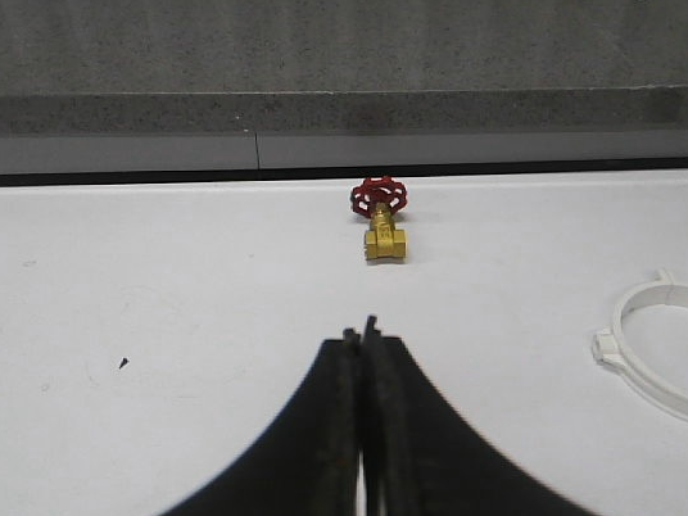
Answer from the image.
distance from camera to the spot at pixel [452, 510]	7 cm
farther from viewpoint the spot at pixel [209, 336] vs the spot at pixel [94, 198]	the spot at pixel [94, 198]
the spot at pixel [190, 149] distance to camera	61 cm
